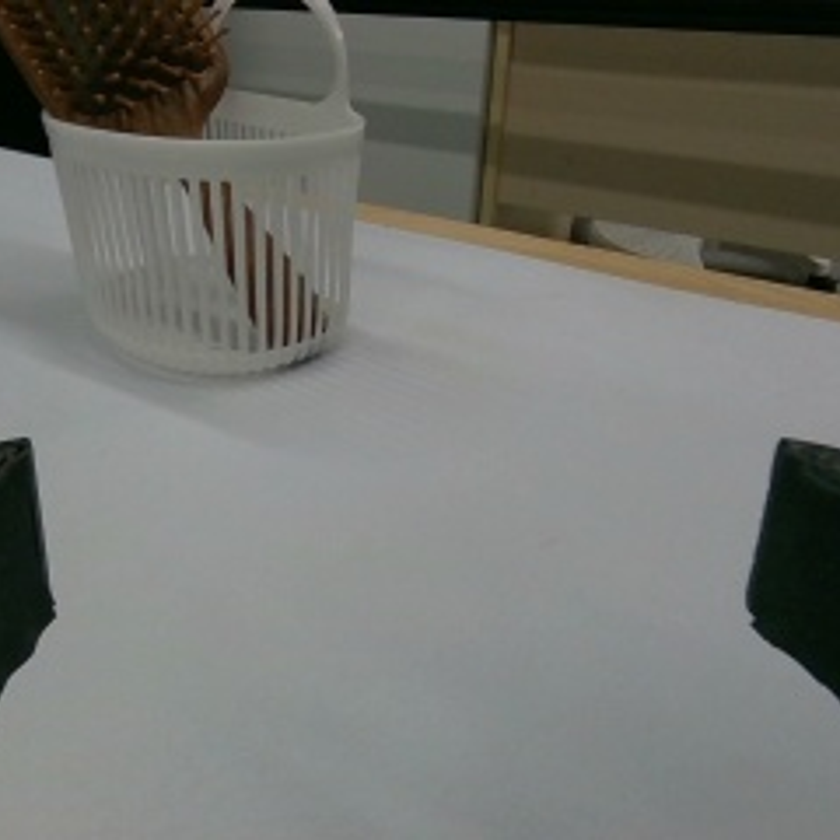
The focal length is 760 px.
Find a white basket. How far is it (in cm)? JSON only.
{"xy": [208, 218], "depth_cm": 27.4}
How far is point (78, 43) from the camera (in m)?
0.298
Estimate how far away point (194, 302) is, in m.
0.293
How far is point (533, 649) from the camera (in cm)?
19.8
